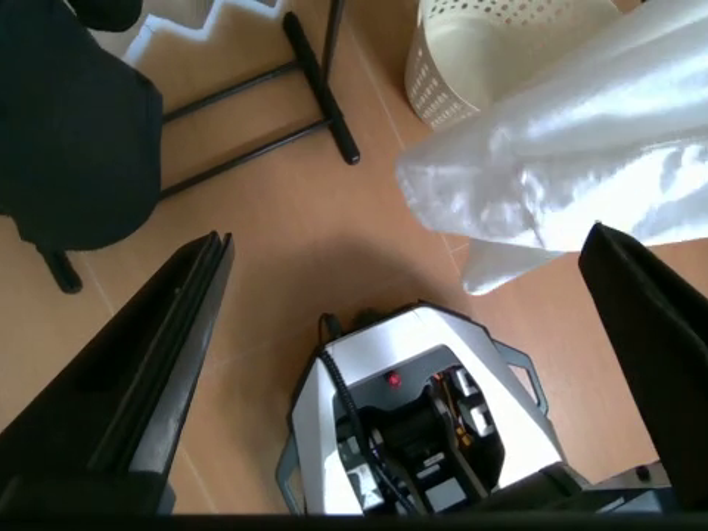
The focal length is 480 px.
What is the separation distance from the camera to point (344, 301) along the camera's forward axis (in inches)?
49.69

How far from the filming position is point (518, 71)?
1.279 m

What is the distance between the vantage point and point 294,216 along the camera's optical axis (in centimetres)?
124.8

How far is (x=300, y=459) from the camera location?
3.297 ft

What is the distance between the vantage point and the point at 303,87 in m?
1.246

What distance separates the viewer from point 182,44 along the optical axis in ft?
3.959

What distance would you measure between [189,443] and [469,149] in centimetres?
104.7

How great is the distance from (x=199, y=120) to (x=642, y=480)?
1165mm

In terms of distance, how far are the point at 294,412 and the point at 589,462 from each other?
35.05 inches

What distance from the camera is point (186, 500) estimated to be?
118.4 centimetres

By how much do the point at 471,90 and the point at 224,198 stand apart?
2.308 ft

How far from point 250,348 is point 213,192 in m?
0.402

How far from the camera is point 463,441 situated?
114.4 centimetres

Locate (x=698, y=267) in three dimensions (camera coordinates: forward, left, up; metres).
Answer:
(1.347, -0.982, -0.006)

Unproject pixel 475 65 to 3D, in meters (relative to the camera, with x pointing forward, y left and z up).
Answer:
(1.286, -0.324, 0.536)

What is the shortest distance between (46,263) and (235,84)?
619 mm

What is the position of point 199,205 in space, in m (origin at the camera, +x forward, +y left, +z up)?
(1.218, 0.384, 0.149)

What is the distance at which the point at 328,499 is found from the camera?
3.336 ft
